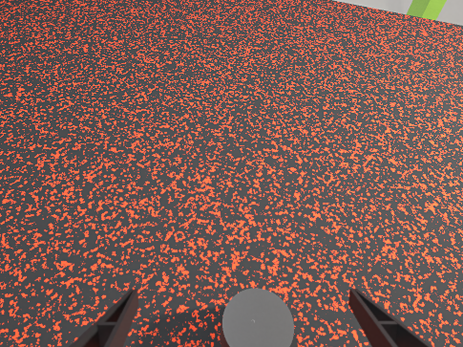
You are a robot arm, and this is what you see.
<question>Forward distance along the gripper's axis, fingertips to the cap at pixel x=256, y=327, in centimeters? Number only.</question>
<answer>3.3</answer>
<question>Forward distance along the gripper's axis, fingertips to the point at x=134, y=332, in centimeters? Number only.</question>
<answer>5.1</answer>
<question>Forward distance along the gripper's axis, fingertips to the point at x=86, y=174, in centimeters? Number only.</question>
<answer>15.6</answer>
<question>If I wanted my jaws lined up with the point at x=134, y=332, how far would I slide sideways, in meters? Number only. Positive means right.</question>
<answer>-0.069</answer>
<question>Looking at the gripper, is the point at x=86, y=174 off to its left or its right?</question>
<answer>left</answer>
